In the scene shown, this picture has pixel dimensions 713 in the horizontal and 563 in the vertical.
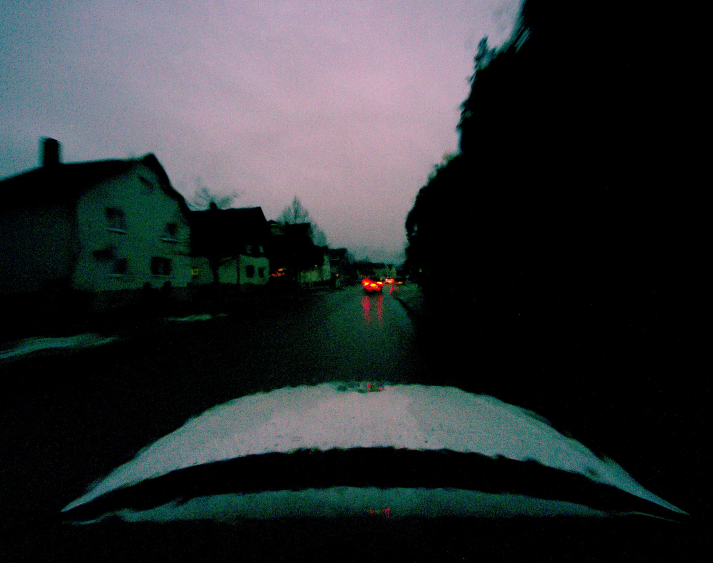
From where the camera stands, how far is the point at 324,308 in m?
14.6

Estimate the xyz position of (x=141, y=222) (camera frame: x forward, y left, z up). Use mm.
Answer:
(18512, 14168, 3848)

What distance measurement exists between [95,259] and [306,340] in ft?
52.4

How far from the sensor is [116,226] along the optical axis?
56.3 ft

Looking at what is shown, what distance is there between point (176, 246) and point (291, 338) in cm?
1942

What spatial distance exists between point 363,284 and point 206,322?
1740 cm

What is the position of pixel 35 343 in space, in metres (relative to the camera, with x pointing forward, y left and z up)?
(6.28, 7.12, -1.35)

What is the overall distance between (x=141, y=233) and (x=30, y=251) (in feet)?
16.4

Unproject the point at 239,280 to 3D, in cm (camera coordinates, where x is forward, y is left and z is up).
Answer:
(3089, 1288, 5)

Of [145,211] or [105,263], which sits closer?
[105,263]

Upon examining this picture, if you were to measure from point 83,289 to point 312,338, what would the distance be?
15596 millimetres

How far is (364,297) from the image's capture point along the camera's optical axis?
2655cm

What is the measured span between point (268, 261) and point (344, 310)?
92.8 feet

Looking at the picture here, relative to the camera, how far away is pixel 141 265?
18447 mm

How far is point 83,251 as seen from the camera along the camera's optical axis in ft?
49.3

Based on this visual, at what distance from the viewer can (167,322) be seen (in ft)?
35.1

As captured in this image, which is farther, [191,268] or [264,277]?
[264,277]

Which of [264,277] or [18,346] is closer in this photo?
[18,346]

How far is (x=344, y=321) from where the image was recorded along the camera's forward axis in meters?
9.88

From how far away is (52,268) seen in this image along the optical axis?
49.2 feet

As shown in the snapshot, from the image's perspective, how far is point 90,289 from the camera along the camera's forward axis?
15274mm

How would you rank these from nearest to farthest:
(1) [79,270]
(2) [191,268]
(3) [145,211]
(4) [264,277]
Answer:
1. (1) [79,270]
2. (3) [145,211]
3. (2) [191,268]
4. (4) [264,277]

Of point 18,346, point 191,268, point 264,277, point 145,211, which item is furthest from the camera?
point 264,277
